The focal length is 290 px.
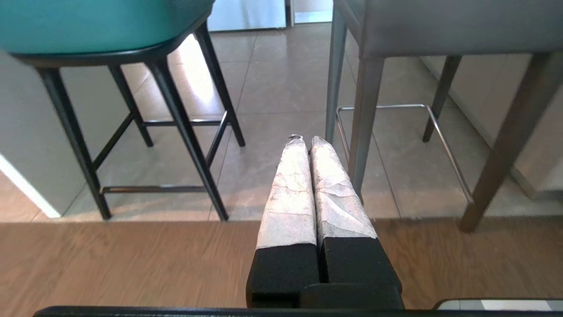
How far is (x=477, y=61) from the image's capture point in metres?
1.054

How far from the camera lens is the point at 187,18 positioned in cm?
62.8

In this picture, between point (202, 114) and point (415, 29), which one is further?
point (202, 114)

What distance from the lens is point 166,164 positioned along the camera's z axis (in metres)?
1.130

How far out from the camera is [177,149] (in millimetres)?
1197

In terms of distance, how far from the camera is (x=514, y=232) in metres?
0.832

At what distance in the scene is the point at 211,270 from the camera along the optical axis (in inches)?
31.73

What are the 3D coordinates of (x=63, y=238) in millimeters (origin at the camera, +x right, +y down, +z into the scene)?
(-704, 242, 906)

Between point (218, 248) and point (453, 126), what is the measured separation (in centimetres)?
104.7

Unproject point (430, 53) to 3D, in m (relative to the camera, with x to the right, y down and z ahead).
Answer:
(0.258, -0.192, 0.501)

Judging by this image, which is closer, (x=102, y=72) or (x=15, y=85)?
(x=15, y=85)

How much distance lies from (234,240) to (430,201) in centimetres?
63.8

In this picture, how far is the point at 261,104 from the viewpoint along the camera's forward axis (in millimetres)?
1424

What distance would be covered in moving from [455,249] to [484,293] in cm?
12.2

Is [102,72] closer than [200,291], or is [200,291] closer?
[200,291]

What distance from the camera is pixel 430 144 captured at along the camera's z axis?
112.9 cm

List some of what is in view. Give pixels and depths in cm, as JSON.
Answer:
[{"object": "teal stool", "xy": [101, 26], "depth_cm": 51.0}, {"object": "grey stool", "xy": [440, 26], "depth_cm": 46.8}]

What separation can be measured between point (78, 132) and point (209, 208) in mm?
434
